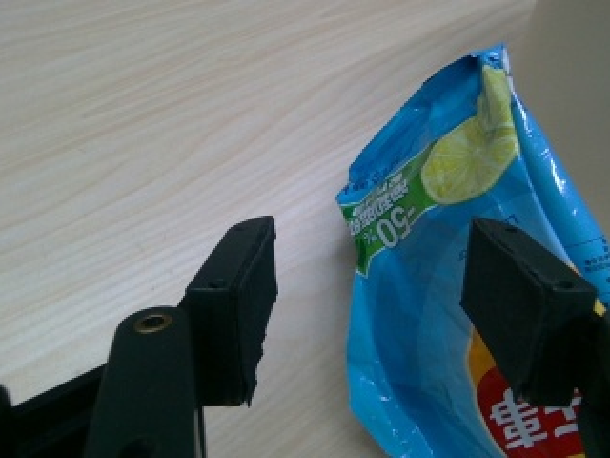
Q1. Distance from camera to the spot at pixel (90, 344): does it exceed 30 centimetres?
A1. No

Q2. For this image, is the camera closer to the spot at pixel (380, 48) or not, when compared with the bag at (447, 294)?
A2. No

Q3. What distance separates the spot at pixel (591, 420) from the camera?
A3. Around 6.6 centimetres

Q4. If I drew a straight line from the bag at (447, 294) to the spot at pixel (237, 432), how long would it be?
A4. Around 10.8 centimetres

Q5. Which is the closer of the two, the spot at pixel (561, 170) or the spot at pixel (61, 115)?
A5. The spot at pixel (561, 170)

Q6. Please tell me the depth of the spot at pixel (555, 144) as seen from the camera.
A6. Around 20.2 centimetres

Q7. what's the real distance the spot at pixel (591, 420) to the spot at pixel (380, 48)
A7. Around 27.6 centimetres

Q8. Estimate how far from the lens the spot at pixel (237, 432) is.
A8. Around 17.9 centimetres

